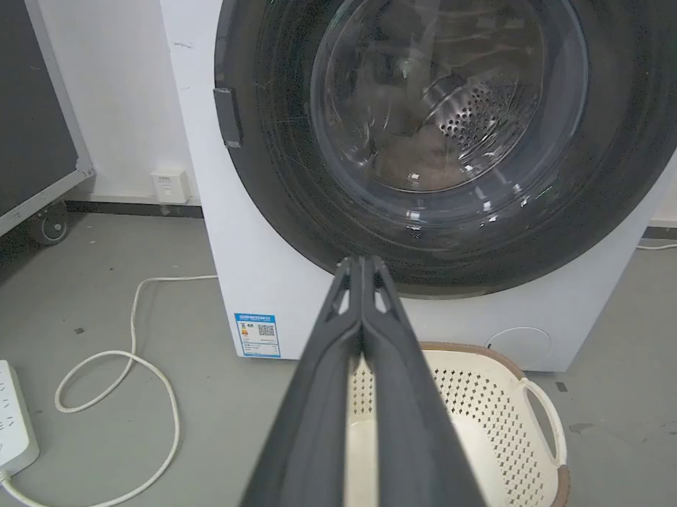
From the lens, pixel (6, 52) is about 81 cm away.
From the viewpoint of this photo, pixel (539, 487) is 41 cm away.
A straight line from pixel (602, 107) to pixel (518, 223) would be 16 cm long.
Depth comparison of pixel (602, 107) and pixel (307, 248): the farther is pixel (307, 248).
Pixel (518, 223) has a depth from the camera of 43 cm.
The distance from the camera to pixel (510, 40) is 37 cm.
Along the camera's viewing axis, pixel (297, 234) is 47 cm out.
